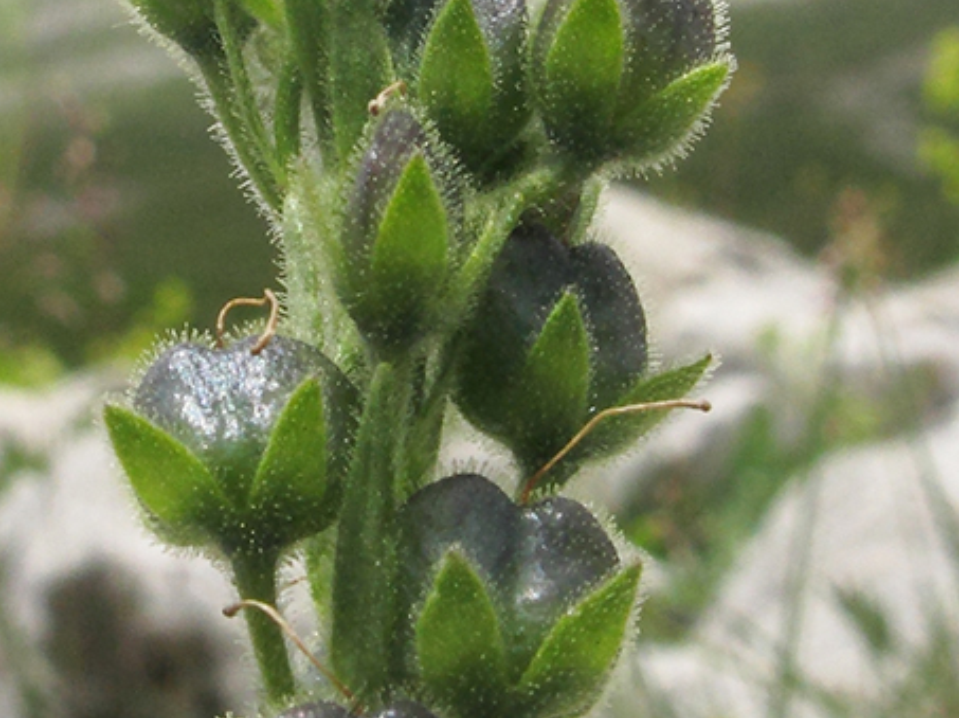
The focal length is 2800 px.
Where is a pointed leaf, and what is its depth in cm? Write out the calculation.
Location: (369, 543)
Opposite edges: (360, 695), (386, 361)
Apparent span = √((386 − 360)² + (695 − 361)²) = 335 px
Physical span ≈ 1.0 cm
Depth = focal length × physical span / apparent span = 2800 × 1.0 / 335 = 8.4 cm
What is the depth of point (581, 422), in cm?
8.8
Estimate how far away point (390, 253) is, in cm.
8.4
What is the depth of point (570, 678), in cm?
8.4
